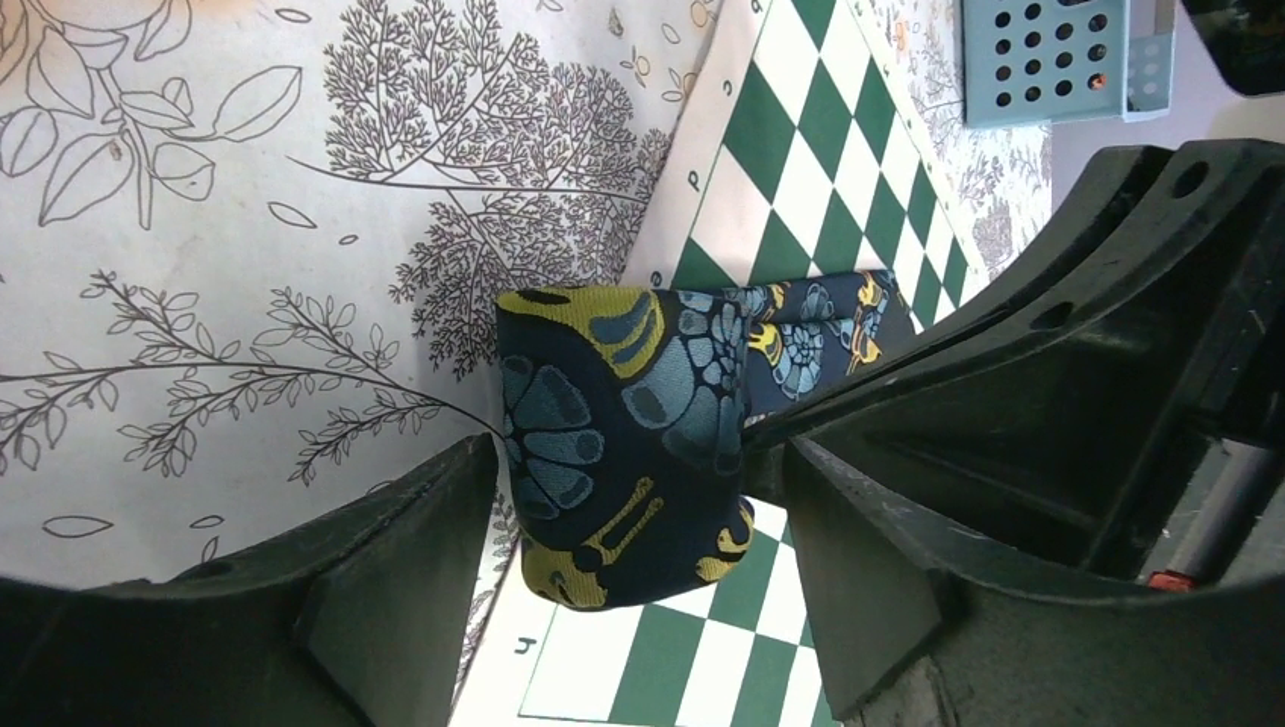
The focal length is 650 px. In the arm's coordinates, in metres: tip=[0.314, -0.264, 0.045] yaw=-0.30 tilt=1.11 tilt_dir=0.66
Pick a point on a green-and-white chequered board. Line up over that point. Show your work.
Green-and-white chequered board: pixel (805, 193)
Spot straight below the gripper: (540, 437)
Offset right in the image: about 0.135 m
Offset up in the image: about 0.085 m
Image right, in the arm's axes = (cos(yaw), sin(yaw)) = (cos(-0.30), sin(-0.30)) = (0.955, -0.296)
Image up, in the arm's axes = (-sin(yaw), cos(yaw)) = (0.296, 0.955)
Move = offset right * image right + offset up * image up = 0.135 * (0.955, -0.296) + 0.085 * (0.296, 0.955) = (0.154, 0.041) m
Target = tip + move = (0.314, -0.264) + (0.154, 0.041) = (0.468, -0.223) m
Distance to move = sqrt(0.154^2 + 0.041^2) = 0.159 m
Lined up before the move (within 0.02 m)? 0.159 >= 0.02, so no
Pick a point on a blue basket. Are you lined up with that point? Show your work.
Blue basket: pixel (1050, 53)
Spot straight below the gripper: (540, 437)
Offset right in the image: about 0.323 m
Offset up in the image: about 0.187 m
Image right, in the arm's axes = (cos(yaw), sin(yaw)) = (cos(-0.30), sin(-0.30)) = (0.955, -0.296)
Image up, in the arm's axes = (-sin(yaw), cos(yaw)) = (0.296, 0.955)
Move = offset right * image right + offset up * image up = 0.323 * (0.955, -0.296) + 0.187 * (0.296, 0.955) = (0.364, 0.083) m
Target = tip + move = (0.314, -0.264) + (0.364, 0.083) = (0.678, -0.181) m
Distance to move = sqrt(0.364^2 + 0.083^2) = 0.373 m
Lined up (within 0.02 m)? 0.373 >= 0.02, so no
